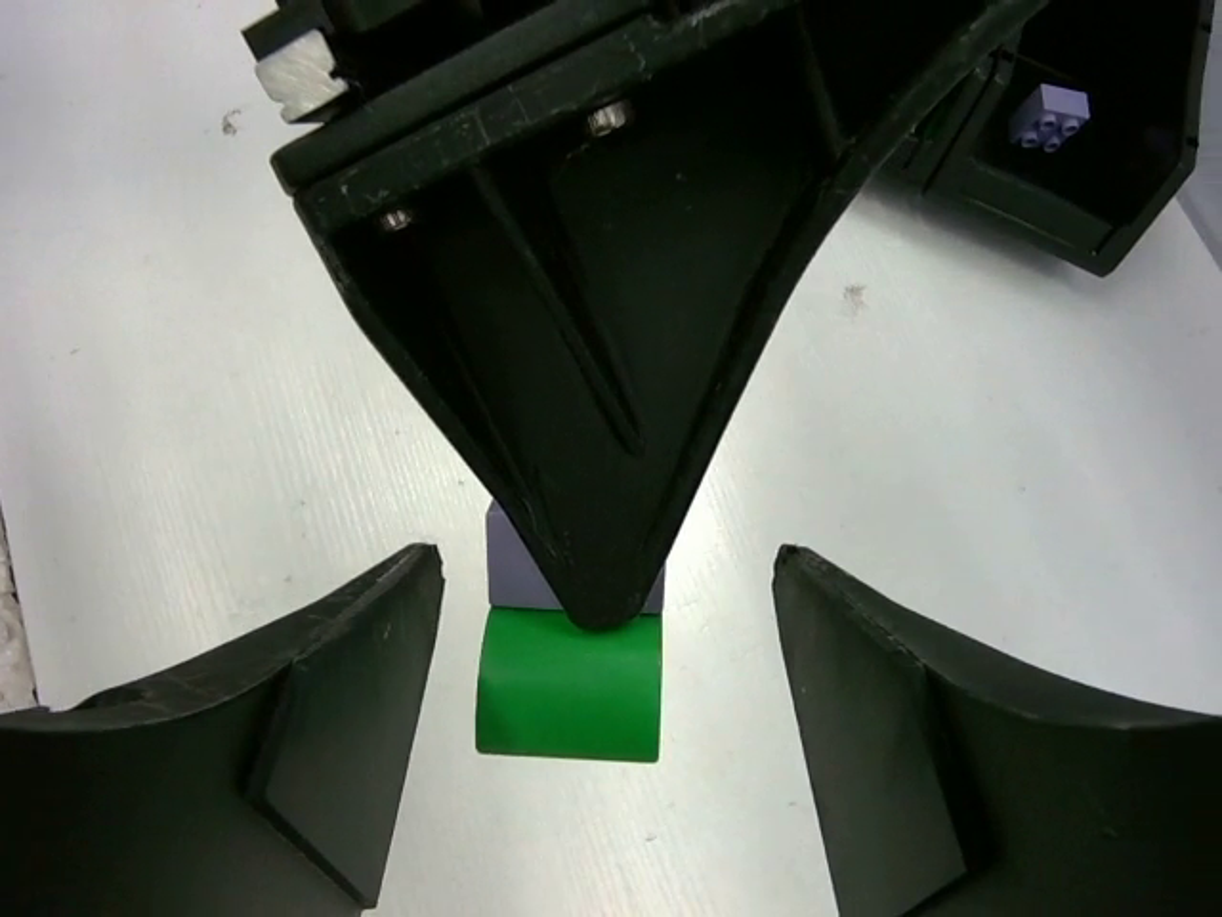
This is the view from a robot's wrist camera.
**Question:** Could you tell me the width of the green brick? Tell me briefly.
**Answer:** The breadth of the green brick is about 3.0 cm.

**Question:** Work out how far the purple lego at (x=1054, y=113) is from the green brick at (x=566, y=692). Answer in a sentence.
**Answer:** Taking depth into account, the purple lego at (x=1054, y=113) and the green brick at (x=566, y=692) are 50.6 cm apart.

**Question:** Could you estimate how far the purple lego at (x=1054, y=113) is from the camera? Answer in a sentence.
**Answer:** Measured from the camera, the purple lego at (x=1054, y=113) is 45.9 cm away.

